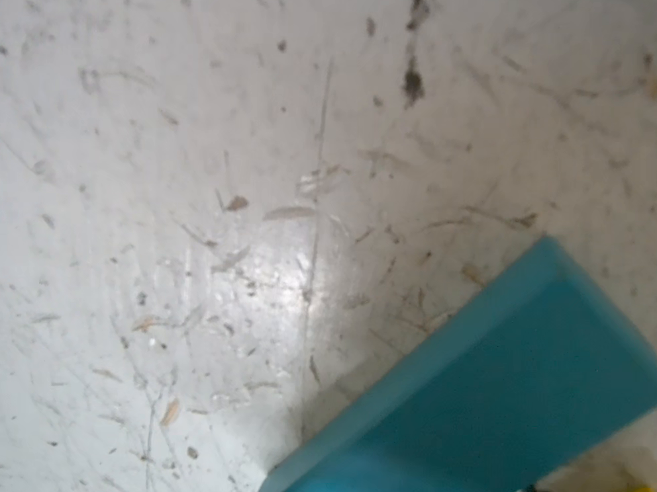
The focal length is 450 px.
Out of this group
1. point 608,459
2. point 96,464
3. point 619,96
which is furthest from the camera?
point 96,464

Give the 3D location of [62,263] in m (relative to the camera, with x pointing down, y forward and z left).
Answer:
(0.004, 0.098, 0.054)

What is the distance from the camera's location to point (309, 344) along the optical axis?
0.09 meters

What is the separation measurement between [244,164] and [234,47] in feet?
0.06

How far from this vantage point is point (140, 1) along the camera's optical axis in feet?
0.25

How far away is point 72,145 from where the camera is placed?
0.291 ft

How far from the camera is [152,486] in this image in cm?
11.6

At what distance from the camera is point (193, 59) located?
7.8cm

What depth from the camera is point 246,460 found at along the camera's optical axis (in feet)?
0.35

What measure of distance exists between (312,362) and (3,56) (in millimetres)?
75

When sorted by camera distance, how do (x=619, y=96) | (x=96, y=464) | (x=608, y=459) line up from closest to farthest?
(x=619, y=96)
(x=608, y=459)
(x=96, y=464)

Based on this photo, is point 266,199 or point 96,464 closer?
point 266,199

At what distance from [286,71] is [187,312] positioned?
0.164 ft

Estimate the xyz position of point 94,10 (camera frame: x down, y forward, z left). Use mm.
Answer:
(-35, 79, 37)

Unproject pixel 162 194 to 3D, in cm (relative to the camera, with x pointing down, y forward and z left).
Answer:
(-0.9, 8.8, 3.0)

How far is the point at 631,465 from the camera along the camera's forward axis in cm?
8.5

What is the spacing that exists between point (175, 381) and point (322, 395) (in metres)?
0.03

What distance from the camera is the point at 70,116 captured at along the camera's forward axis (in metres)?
0.09

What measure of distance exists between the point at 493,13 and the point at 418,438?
0.228ft

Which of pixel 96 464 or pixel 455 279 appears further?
pixel 96 464

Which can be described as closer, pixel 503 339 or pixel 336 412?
pixel 503 339

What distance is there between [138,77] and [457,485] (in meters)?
0.09

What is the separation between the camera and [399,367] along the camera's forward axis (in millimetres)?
88
